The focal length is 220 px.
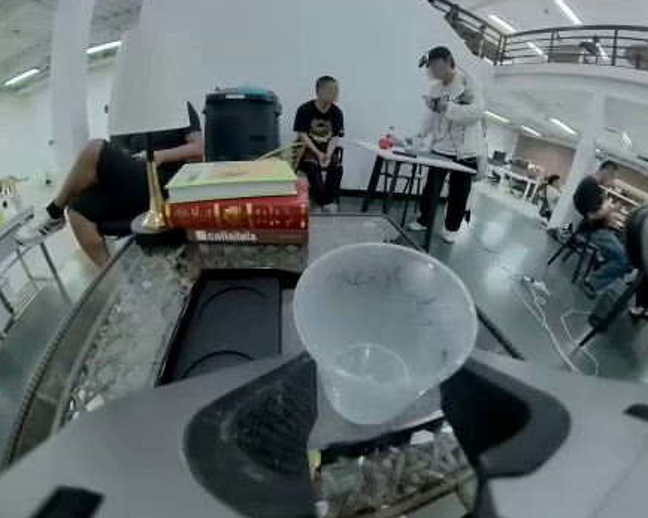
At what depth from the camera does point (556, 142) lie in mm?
2836

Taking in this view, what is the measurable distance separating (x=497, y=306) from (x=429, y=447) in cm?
148.0

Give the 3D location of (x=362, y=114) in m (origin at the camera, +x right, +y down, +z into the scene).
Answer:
(0.349, -1.523, 2.076)

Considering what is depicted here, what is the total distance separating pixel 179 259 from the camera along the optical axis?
1.286 feet

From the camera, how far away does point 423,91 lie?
1989 mm

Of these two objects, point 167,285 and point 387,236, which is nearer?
point 167,285

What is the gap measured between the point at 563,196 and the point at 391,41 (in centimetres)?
323.3

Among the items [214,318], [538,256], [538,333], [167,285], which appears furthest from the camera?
[538,256]

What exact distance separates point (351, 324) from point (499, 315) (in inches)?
59.73

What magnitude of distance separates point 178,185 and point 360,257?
15.91 inches

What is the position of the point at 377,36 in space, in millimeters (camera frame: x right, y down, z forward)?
(421, -2252, 1639)

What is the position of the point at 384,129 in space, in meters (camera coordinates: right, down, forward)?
(0.622, -1.438, 2.187)

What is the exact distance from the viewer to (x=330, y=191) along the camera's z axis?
2.124 metres

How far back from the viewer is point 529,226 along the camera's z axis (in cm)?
248.3

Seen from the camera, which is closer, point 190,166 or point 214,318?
point 214,318

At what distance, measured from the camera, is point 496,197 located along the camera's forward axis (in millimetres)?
3465

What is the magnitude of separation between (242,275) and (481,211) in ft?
11.507

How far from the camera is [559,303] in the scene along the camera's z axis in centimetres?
115.9

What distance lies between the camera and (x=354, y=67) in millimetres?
1811

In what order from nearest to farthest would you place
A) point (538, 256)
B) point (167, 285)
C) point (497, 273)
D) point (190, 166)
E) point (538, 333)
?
point (167, 285)
point (190, 166)
point (538, 333)
point (497, 273)
point (538, 256)

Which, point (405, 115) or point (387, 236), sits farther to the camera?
point (405, 115)

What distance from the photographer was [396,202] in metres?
2.500

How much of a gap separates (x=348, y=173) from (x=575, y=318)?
8.368 feet
